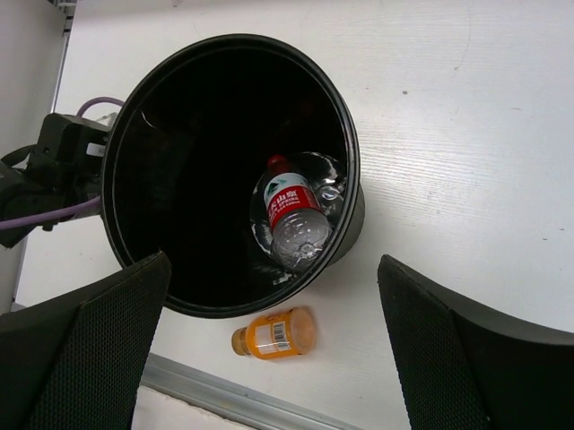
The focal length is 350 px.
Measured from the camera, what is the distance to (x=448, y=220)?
467 mm

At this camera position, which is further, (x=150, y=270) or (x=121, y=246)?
(x=121, y=246)

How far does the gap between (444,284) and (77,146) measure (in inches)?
18.57

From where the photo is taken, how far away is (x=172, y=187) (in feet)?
1.303

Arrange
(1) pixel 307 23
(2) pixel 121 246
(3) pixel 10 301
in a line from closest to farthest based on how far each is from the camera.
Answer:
(2) pixel 121 246
(1) pixel 307 23
(3) pixel 10 301

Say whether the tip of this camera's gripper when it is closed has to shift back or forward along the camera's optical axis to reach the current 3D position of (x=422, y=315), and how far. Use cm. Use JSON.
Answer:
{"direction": "back", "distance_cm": 5.0}

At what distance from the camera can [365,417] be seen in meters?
0.479

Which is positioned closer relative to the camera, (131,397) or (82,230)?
(131,397)

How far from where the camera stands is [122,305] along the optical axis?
108 mm

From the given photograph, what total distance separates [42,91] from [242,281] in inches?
29.39

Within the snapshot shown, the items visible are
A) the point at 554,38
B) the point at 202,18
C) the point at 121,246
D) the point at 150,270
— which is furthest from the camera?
the point at 202,18

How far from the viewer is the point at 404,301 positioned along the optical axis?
11.5cm

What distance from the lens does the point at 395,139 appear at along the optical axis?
50.0 centimetres

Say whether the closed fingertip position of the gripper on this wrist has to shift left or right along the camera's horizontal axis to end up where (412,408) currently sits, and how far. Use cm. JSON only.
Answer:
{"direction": "right", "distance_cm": 4.5}

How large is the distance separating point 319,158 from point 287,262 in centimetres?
21.2

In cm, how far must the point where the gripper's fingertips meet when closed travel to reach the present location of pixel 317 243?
20.8

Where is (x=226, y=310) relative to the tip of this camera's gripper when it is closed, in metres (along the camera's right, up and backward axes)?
(-0.042, -0.055, -0.131)

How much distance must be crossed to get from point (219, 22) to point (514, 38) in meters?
0.461

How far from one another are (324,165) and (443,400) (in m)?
0.449

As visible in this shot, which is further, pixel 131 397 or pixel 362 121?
pixel 362 121

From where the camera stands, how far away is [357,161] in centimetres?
24.9

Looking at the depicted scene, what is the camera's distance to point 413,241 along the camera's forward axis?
0.480 metres

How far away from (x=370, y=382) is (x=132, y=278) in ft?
1.478

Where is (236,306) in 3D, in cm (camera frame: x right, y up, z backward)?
(-4.1, -6.9, -28.0)

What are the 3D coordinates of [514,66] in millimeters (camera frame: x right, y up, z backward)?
(298, 202, -455)

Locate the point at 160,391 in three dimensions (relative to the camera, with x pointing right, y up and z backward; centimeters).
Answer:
(-21.5, -29.1, -59.4)

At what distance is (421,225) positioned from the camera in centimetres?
47.8
